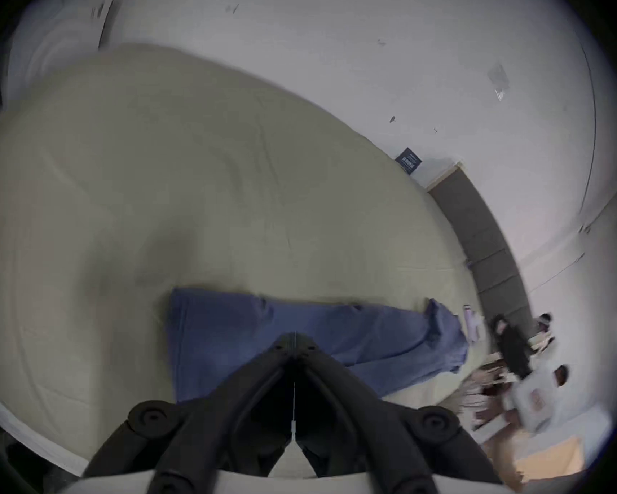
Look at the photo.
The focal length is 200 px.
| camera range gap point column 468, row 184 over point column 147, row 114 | 78.3 cm |
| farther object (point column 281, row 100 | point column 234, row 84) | point column 281, row 100 |
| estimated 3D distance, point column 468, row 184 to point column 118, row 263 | 153.9 cm |
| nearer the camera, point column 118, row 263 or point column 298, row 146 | point column 118, row 263 |
